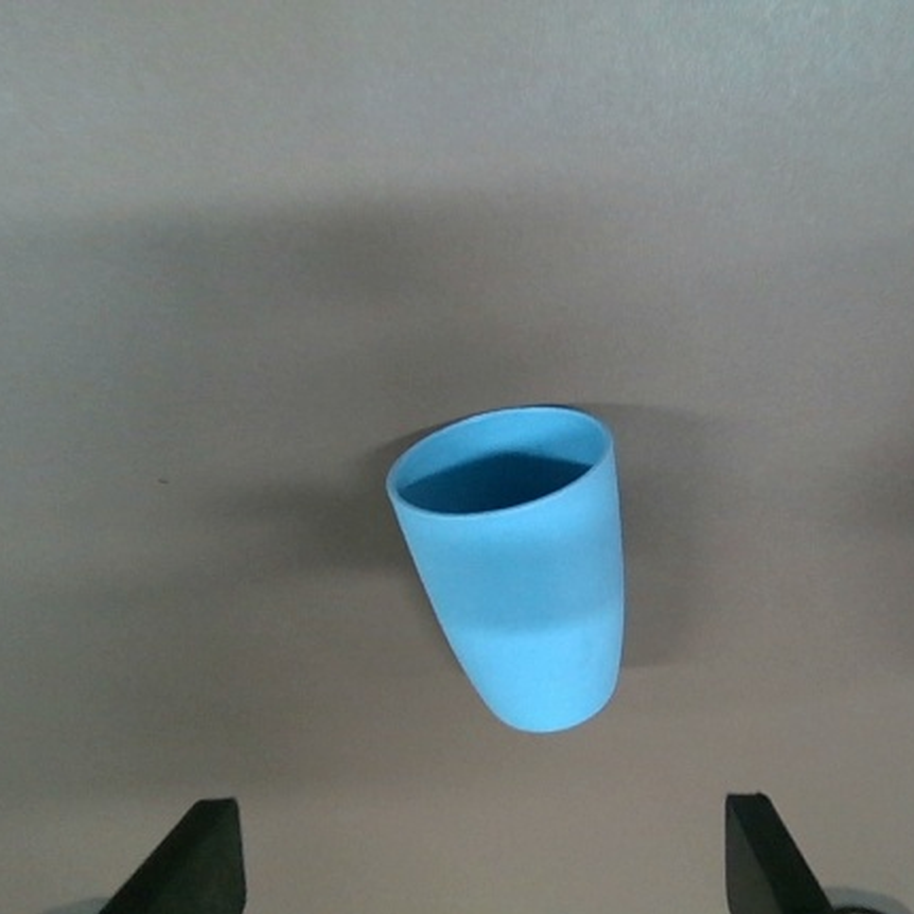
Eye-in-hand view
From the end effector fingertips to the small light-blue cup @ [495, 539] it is 0.11 m.
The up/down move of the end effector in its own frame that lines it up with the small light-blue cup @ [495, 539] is 0.04 m up.
